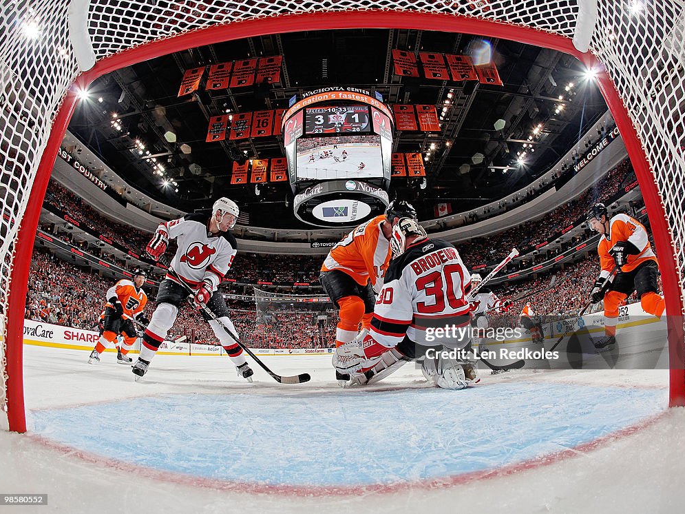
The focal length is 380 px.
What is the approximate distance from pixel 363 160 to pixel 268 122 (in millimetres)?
5129

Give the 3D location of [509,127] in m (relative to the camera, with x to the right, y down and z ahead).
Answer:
(7.19, -5.55, 16.41)

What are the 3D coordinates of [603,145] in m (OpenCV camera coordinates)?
(9.73, -4.17, 14.21)

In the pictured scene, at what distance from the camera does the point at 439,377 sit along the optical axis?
2198 mm

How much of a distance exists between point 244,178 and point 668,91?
586 inches

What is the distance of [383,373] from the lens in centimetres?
258

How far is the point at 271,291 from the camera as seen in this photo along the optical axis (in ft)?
79.5

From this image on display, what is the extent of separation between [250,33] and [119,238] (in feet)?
65.5

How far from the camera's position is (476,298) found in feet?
17.6

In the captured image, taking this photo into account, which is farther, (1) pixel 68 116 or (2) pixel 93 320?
(2) pixel 93 320

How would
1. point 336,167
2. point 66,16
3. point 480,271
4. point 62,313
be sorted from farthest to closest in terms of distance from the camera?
point 480,271 > point 62,313 > point 336,167 > point 66,16

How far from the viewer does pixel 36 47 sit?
4.26 ft

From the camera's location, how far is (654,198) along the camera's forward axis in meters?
1.15

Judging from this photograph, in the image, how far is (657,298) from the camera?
352cm

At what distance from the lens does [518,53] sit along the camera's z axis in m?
12.6

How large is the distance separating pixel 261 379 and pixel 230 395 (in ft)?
4.60

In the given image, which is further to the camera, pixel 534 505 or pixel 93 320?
pixel 93 320

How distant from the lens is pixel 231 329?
3.42 metres

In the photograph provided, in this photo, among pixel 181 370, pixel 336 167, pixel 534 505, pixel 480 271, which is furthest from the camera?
pixel 480 271

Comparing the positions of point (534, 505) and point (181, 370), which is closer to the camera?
point (534, 505)

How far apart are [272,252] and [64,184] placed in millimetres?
12331

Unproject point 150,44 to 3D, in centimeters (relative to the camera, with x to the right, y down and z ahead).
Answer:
(-67, -74, 134)

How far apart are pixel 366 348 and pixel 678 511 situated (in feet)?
6.19
